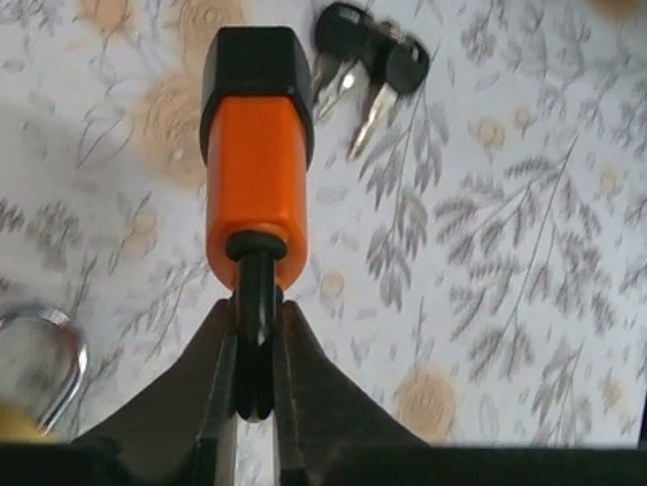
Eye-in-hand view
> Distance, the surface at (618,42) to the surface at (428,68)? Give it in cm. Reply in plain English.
Between the surface at (618,42) and the surface at (428,68), the distance is 11 cm.
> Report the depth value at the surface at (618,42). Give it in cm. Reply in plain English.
The surface at (618,42) has a depth from the camera of 34 cm.
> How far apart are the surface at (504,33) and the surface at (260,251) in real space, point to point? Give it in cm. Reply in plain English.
A straight line from the surface at (504,33) to the surface at (260,251) would be 23 cm long.
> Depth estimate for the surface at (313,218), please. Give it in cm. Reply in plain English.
In this image, the depth of the surface at (313,218) is roughly 27 cm.
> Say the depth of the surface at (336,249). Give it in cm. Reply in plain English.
Along the camera's viewing axis, the surface at (336,249) is 27 cm out.
